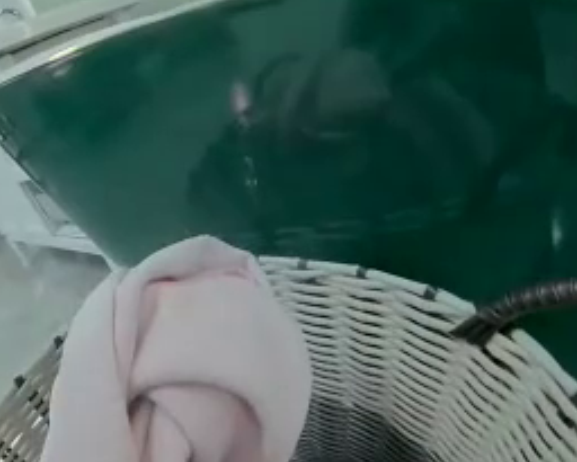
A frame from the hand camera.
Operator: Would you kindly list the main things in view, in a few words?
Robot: Pale pink cloth, woven basket, glossy green surface
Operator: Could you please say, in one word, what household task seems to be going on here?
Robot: Laundry
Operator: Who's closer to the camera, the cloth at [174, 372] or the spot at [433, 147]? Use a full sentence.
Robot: When the cloth at [174, 372] and the spot at [433, 147] are compared by distance to the camera, the closer is the cloth.
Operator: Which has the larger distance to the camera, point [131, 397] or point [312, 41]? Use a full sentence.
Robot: Comparing point [131, 397] with point [312, 41], the object at greater depth is point [312, 41].
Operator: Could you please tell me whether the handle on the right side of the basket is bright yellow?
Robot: No, the handle on the right side of the basket is dark brown.
